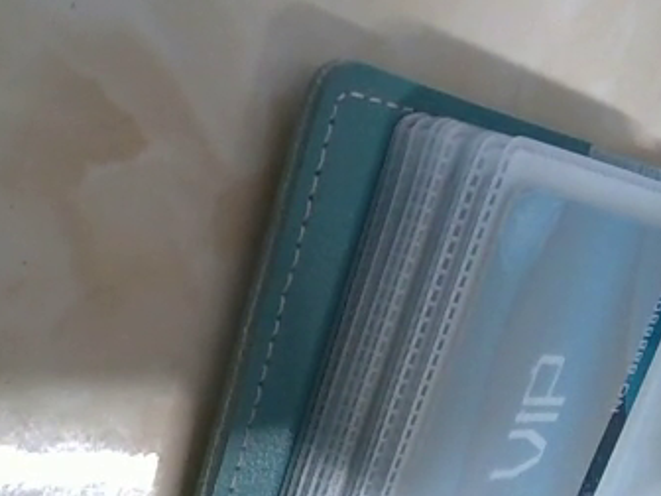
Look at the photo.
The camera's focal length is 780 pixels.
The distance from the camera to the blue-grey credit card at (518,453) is 11.9 cm.
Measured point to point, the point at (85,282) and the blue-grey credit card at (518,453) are 7.2 cm apart.
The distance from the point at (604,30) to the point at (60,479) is 10.4 cm.
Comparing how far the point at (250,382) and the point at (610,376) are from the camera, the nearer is the point at (250,382).
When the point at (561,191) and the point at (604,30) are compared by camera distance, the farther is the point at (604,30).
